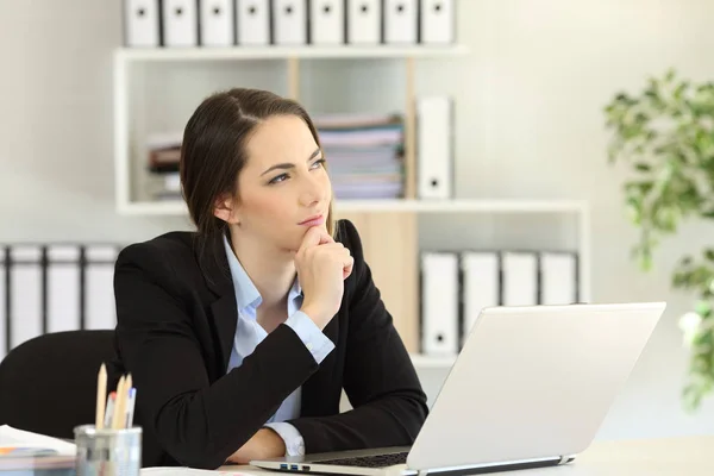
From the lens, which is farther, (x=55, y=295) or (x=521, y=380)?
(x=55, y=295)

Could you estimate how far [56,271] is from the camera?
585cm

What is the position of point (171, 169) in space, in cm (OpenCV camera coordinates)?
(-50, -18, 587)

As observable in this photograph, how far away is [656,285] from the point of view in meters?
6.43

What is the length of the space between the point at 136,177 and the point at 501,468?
144 inches

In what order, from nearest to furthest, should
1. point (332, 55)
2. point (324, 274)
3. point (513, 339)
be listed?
point (513, 339)
point (324, 274)
point (332, 55)

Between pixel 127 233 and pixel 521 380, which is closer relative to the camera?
pixel 521 380

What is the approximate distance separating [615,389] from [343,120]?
3.04 metres

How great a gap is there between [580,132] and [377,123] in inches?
34.3

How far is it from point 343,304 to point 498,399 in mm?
950

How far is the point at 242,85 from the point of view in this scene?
20.8 feet

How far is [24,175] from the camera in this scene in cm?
630

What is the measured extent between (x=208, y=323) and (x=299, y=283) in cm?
23

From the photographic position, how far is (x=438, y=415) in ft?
8.09

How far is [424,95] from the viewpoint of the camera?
6370 millimetres

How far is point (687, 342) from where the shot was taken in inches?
232

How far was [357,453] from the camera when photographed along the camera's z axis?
2903 mm

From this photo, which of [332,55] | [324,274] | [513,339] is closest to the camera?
[513,339]

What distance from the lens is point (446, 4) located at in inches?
226

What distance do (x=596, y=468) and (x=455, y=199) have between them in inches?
141

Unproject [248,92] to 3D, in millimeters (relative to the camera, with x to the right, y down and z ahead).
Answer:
(-172, -230, 3434)

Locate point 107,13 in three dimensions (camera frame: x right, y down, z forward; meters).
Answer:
(-0.72, -0.65, 6.30)

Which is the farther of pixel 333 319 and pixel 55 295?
pixel 55 295
